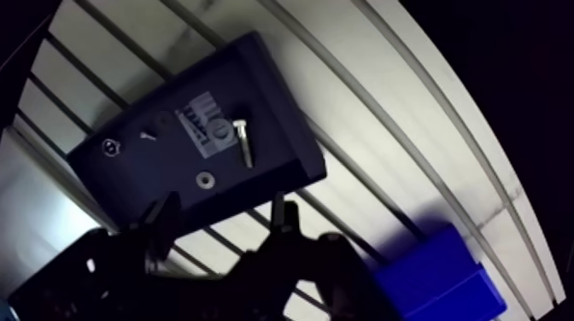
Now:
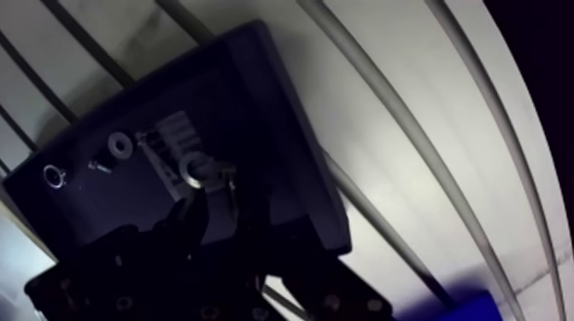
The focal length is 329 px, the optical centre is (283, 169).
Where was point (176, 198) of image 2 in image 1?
[204, 155]
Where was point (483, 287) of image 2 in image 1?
[447, 220]
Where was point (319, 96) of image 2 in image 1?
[296, 76]
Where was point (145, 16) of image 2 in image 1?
[180, 32]
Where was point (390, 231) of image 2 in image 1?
[359, 171]
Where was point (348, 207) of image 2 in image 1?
[325, 151]
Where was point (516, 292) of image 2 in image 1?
[478, 226]
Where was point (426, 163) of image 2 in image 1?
[376, 116]
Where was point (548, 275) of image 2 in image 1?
[505, 210]
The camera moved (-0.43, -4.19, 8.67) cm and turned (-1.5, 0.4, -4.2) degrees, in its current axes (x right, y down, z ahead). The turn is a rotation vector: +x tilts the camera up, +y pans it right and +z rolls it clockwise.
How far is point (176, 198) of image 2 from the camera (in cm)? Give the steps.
In image 1: (204, 155)
Lens distortion: small
With the camera's turn undone = (204, 155) rotated by (1.5, -0.4, 4.2) degrees = (203, 140)
Parallax in y = 140 - 198 = -58 px
Pixels from centre = 140 - 169 = -29 px
Depth = (focal length · move down - pixels from centre · move ahead) / parallax = (329 · (-4.19) - (-29) · 8.67) / (-58) = (-1378.51 - (-251.43)) / (-58) = -1127.08 / (-58) = 19.4 cm
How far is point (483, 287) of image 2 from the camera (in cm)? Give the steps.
In image 1: (447, 220)
Lens distortion: too large to triangulate
Estimated depth ≈ 22.7 cm
